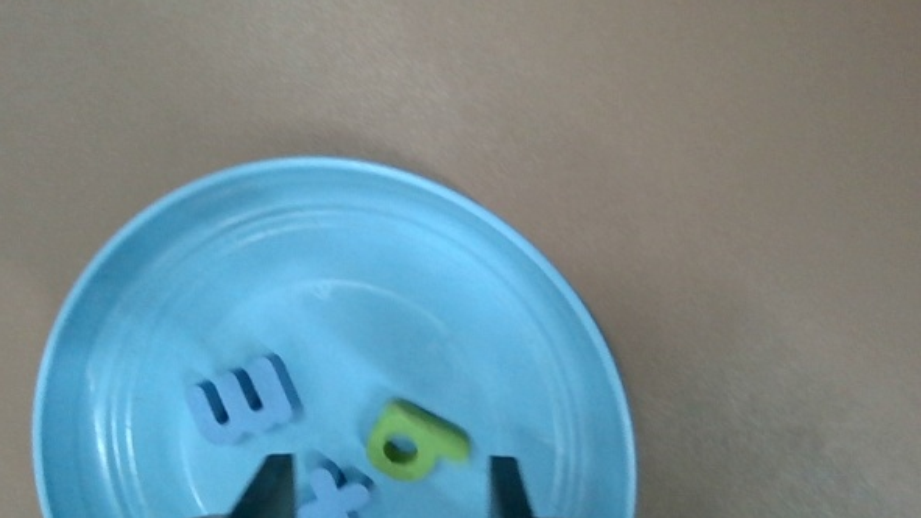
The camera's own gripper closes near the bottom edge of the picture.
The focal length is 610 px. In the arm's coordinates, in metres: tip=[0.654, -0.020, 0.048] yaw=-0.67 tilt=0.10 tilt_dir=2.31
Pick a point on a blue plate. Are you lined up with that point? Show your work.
Blue plate: at (390, 256)
Where the gripper would land: (408, 456)
Gap right in the picture ≈ -0.004 m
Gap up in the picture ≈ 0.067 m
Picture right, in the arm's axes = (cos(yaw), sin(yaw)) = (cos(-0.67), sin(-0.67)) = (0.784, -0.621)
Picture up, in the arm's axes = (-sin(yaw), cos(yaw)) = (0.621, 0.784)
Move = gap right · picture right + gap up · picture up = -0.004 · (0.784, -0.621) + 0.067 · (0.621, 0.784) = (0.038, 0.055) m
Target = tip + move = (0.654, -0.020) + (0.038, 0.055) = (0.692, 0.035) m
Length of the move = √(0.038² + 0.055²) = 0.067 m
Lined up (within 0.02 m)? 0.067 ≥ 0.02, so no
